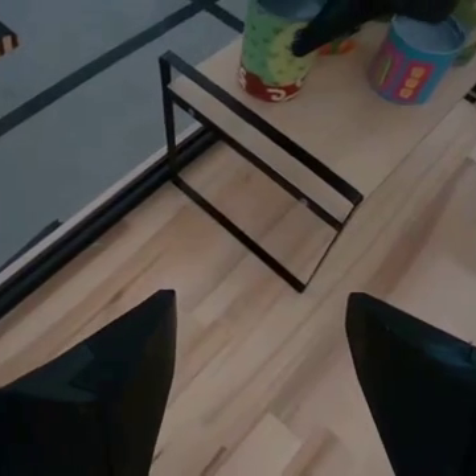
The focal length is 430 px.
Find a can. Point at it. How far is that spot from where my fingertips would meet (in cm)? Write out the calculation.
Where the fingertips would meet: at (271, 316), depth ≈ 11.0 cm
Can: at (421, 45), depth ≈ 34.6 cm
Ahead = object depth - fingertip depth = 34.6 - 11.0 = 23.6 cm
Right of the fingertips ≈ 14.4 cm
Down from the fingertips ≈ -17.9 cm
Total distance = √(ahead² + right² + down²) = √(23.6² + 14.4² + (-17.9)²) = 32.9 cm
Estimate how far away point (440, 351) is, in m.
0.07
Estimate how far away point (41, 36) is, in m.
1.83
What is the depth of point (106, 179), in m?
1.50
